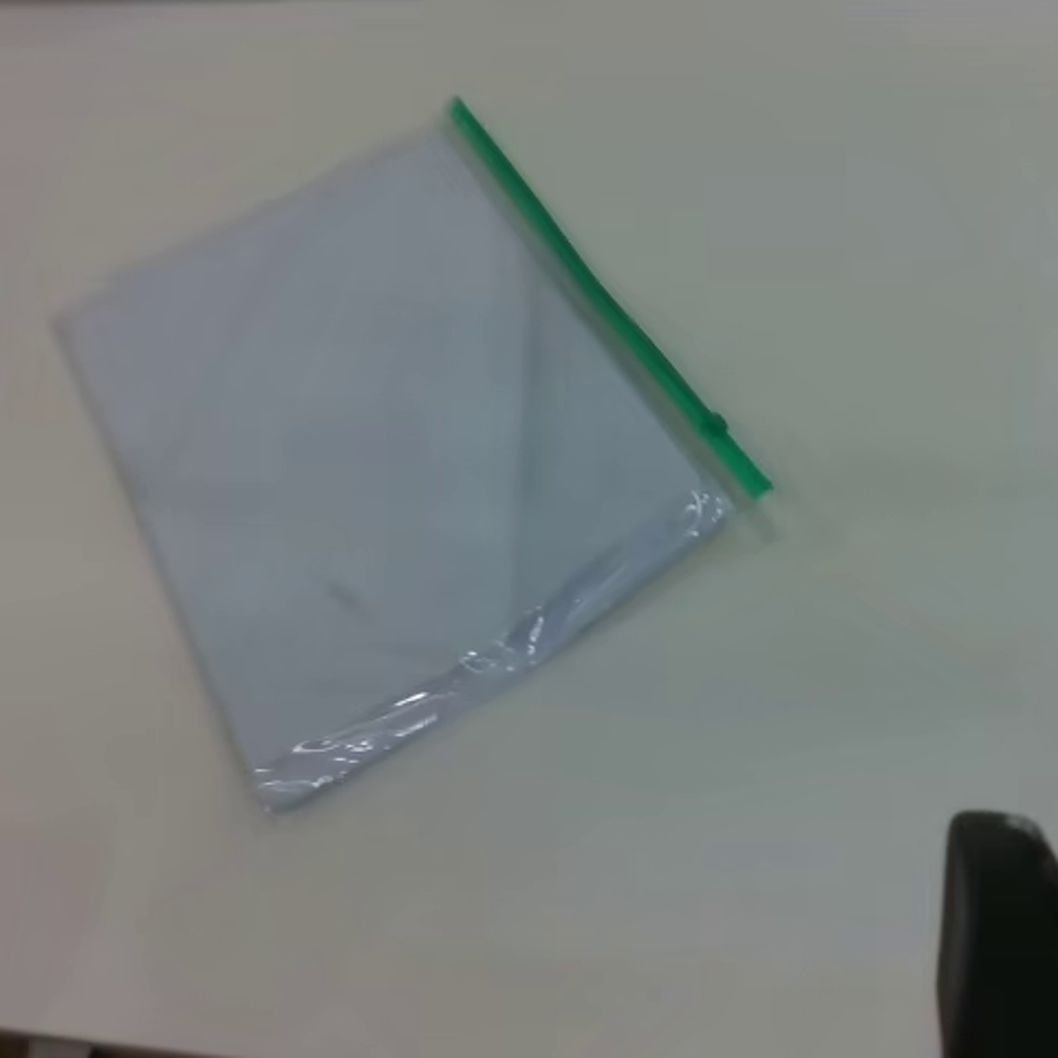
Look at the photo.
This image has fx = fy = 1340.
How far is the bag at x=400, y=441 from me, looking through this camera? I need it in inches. Its depth is about 24.0in.
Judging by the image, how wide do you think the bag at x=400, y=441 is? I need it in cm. Maybe 23.5cm.
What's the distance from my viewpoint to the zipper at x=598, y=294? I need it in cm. About 63.0cm.
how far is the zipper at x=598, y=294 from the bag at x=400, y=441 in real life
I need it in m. Best guess: 0.115m.
